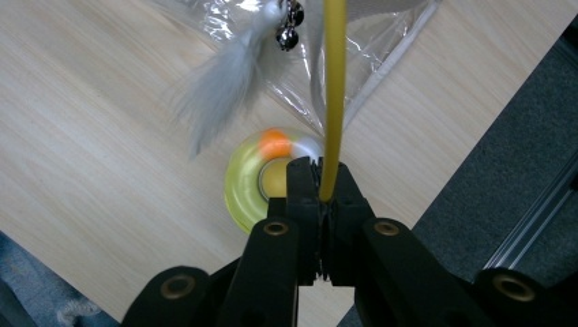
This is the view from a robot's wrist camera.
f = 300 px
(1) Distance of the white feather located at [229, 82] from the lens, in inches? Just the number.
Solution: 11.8
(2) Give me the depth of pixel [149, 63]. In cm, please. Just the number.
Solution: 29.7
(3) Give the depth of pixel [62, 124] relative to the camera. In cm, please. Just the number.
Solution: 29.0
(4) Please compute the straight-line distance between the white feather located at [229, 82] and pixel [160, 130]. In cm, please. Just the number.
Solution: 8.5
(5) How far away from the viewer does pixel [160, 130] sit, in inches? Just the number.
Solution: 11.7
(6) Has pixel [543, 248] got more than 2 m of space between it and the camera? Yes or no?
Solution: no
